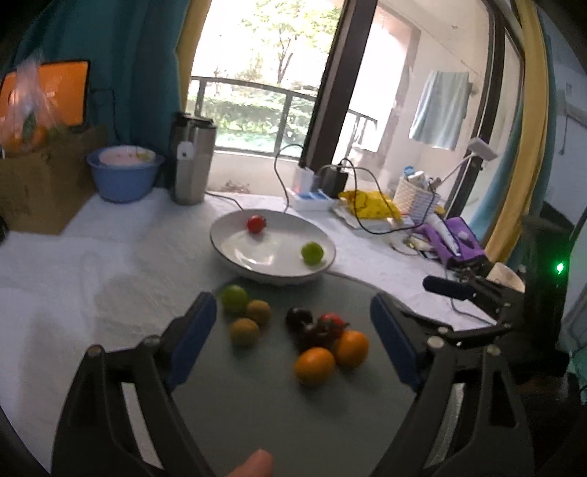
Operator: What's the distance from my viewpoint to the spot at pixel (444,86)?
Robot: The distance between the lens and the spot at pixel (444,86) is 1152mm.
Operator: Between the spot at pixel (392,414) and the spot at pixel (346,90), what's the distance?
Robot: Straight-line distance, the spot at pixel (392,414) to the spot at pixel (346,90): 638mm.
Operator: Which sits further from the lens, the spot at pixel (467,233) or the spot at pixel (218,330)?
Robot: Comparing the spot at pixel (218,330) with the spot at pixel (467,233), the object at greater depth is the spot at pixel (467,233).
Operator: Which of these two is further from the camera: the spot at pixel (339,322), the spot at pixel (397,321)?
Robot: Of the spot at pixel (339,322) and the spot at pixel (397,321), the one farther from the camera is the spot at pixel (339,322).
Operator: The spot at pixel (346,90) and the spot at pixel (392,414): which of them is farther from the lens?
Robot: In this photo, of the spot at pixel (346,90) and the spot at pixel (392,414), the more distant one is the spot at pixel (346,90).
